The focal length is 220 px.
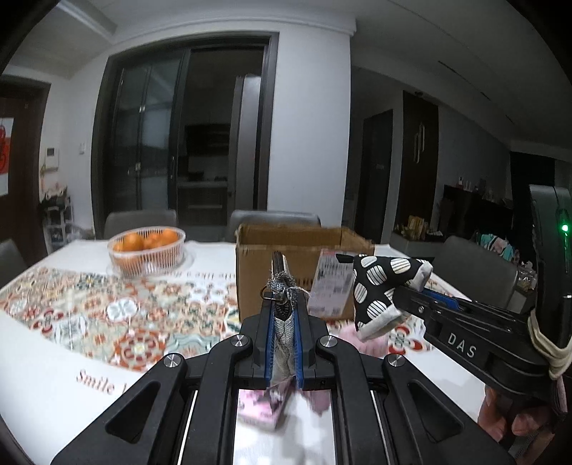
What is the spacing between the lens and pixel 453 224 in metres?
2.51

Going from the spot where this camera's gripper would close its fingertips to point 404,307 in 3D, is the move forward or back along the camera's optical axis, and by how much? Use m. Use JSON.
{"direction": "forward", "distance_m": 0.025}

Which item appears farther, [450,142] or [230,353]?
[450,142]

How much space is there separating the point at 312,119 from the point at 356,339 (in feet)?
5.10

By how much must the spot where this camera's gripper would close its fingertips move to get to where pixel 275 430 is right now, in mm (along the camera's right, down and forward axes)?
(-9, 182, 56)

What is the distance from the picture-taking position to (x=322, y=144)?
1.49 meters

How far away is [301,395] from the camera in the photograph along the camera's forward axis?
24.1 cm

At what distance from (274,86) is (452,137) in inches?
110.13

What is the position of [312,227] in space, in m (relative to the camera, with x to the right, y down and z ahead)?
(0.066, -0.035, 0.484)

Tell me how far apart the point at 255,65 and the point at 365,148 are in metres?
2.30

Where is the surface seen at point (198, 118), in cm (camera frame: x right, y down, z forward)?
(-139.8, -205.6, 300.1)

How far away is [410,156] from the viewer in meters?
2.31

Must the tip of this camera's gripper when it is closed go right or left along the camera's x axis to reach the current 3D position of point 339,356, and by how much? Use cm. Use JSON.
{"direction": "right", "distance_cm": 2.0}

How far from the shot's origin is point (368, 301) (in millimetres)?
185

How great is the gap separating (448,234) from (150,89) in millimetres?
3894

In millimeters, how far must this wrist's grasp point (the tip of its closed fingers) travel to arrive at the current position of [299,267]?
217

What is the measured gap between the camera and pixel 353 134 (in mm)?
3379

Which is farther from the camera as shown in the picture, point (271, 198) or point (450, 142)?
point (450, 142)

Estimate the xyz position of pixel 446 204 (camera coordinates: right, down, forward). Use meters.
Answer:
(2.222, -0.529, 2.354)

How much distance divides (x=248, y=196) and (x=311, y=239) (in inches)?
50.75

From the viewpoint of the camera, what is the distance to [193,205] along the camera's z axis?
3.31 metres

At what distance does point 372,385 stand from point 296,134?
161.9 cm

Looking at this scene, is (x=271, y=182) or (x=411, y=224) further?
(x=411, y=224)

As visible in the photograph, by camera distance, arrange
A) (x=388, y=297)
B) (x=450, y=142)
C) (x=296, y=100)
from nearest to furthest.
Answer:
(x=388, y=297) < (x=296, y=100) < (x=450, y=142)

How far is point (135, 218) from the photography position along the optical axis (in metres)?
0.76

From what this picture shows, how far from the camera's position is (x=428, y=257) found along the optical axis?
2.33 meters

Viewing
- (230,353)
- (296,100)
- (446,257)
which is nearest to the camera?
(230,353)
